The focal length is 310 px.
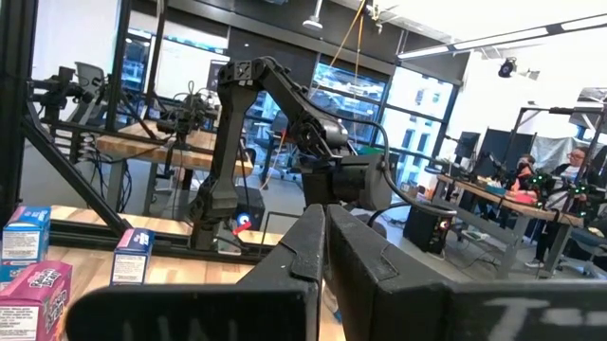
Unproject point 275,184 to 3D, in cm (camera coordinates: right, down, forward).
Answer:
(-36.0, 21.2, 421.3)

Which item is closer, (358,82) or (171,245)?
(171,245)

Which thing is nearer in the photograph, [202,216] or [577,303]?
[577,303]

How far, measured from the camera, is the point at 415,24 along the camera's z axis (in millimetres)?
4127

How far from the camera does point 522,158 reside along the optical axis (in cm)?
319.4

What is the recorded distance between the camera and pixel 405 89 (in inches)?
181.56

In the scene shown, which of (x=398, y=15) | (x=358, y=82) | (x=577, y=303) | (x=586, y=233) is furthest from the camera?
(x=358, y=82)

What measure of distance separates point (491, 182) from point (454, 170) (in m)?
0.419

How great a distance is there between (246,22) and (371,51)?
1779mm

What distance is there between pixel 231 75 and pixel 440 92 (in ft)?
15.754

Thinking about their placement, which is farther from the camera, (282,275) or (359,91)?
(359,91)

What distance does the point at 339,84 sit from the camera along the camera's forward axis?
4.409 m

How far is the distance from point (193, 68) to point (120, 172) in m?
2.447

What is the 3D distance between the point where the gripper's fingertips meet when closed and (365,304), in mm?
47

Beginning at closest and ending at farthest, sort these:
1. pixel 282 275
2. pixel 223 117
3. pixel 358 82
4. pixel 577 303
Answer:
pixel 577 303 < pixel 282 275 < pixel 223 117 < pixel 358 82

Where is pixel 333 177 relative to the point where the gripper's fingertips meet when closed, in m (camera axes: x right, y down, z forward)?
(0.034, -0.006, 0.328)

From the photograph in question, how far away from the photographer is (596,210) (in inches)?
115.92

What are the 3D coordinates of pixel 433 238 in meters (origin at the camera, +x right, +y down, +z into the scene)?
(1.419, 0.750, 3.313)

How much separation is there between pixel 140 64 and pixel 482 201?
4013mm

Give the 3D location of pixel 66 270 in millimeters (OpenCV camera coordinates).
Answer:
(-272, 118, 353)

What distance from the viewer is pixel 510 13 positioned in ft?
10.610

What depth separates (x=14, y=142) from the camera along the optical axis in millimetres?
529

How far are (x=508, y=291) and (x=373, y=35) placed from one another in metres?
4.826

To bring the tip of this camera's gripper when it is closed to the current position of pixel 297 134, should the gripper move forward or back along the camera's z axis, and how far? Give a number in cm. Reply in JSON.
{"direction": "forward", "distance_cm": 36.2}

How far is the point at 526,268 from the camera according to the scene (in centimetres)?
298.6

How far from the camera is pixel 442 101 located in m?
4.751

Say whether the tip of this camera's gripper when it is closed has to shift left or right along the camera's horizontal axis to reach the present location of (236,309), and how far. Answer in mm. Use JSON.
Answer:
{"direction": "left", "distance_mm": 18}
